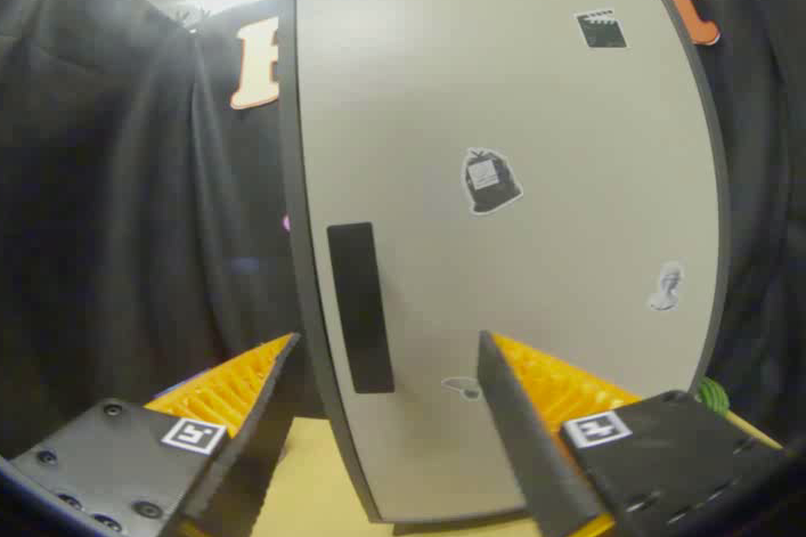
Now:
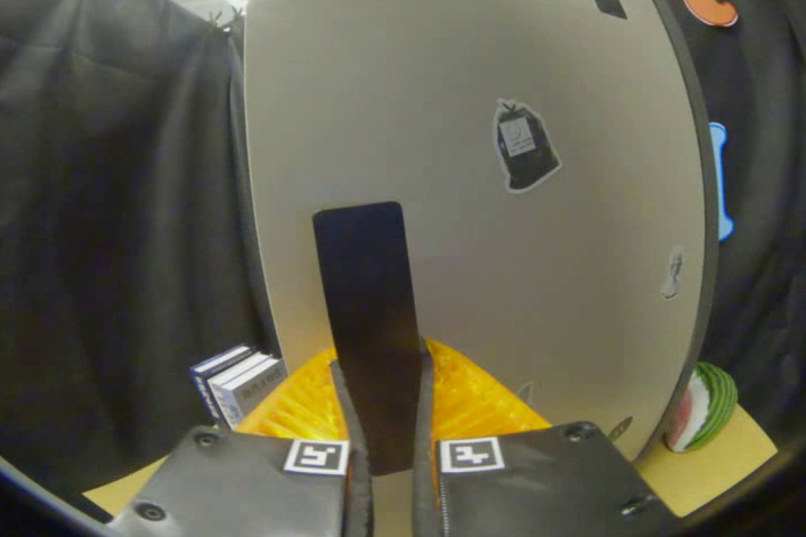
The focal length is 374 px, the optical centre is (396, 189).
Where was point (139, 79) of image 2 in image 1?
[98, 77]
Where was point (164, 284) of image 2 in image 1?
[121, 297]
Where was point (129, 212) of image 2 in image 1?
[85, 220]
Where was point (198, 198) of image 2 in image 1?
[155, 208]
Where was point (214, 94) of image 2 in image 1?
[176, 97]
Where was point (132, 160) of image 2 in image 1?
[90, 165]
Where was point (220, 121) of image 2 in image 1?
[179, 127]
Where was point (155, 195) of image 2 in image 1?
[112, 203]
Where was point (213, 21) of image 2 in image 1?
[179, 20]
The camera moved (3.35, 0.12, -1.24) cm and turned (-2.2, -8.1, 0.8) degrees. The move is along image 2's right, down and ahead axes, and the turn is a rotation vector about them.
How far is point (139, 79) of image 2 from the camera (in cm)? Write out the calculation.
Match in image 1: (98, 77)
Lens distortion: too large to triangulate
Depth: about 68.3 cm
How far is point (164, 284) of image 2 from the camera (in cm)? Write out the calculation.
Match in image 1: (121, 297)
Lens distortion: too large to triangulate
Depth: about 71.4 cm
